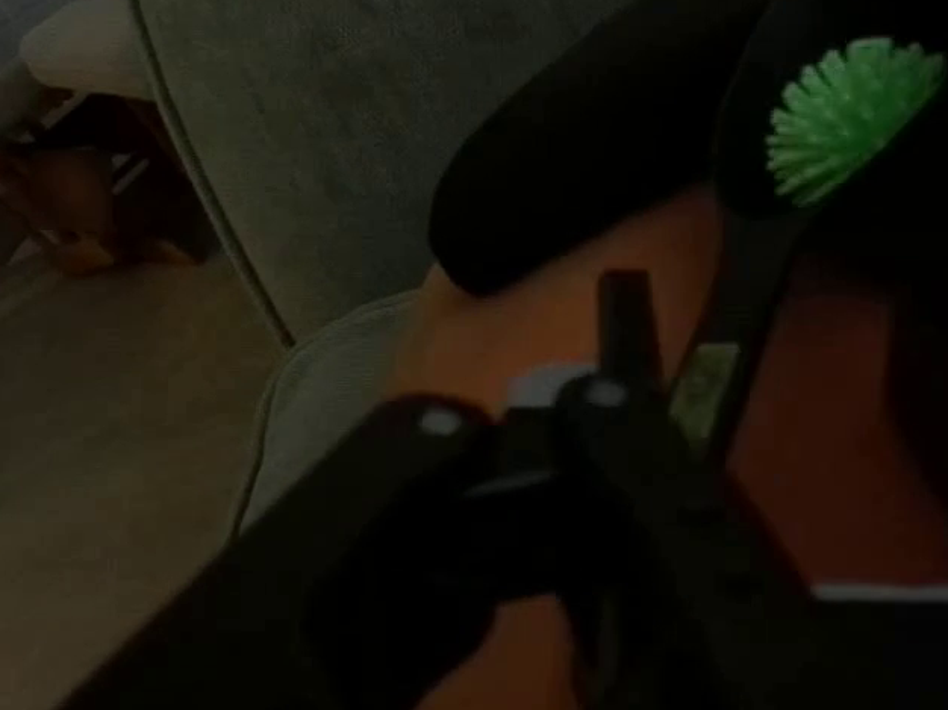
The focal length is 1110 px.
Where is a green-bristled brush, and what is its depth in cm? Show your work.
Pixel: (856, 115)
Edge pixels: (774, 177), (908, 44)
Size in the image = sqrt((908 - 774)^2 + (177 - 44)^2) = 189 px
Physical size ≈ 3.4 cm
Distance from the camera = focal length * physical size / size in the image = 1110 * 3.4 / 189 = 20.0 cm
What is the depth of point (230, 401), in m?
1.44
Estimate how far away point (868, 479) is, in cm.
16.7
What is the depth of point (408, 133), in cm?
54.9
